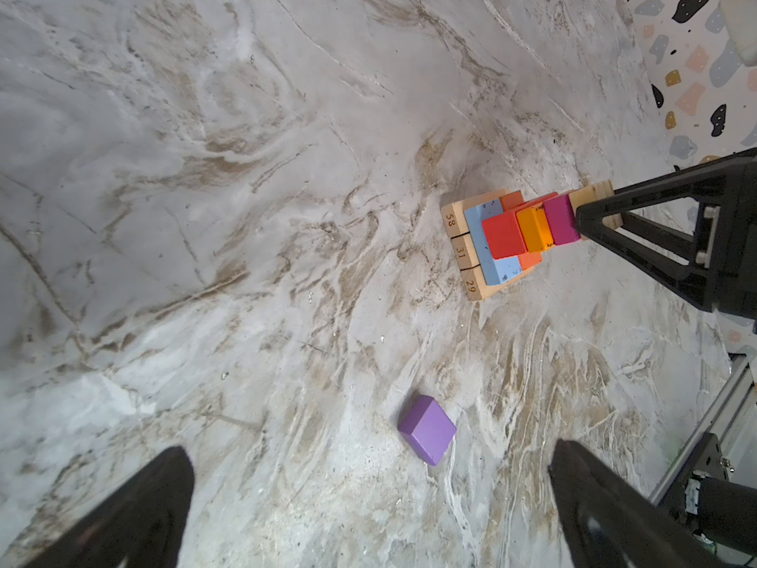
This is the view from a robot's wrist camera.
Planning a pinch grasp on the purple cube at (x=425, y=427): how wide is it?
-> 3.5 cm
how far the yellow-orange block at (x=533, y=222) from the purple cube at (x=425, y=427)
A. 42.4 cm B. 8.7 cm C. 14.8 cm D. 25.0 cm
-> C.
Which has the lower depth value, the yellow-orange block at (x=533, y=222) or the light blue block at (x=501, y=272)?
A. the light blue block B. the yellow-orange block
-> B.
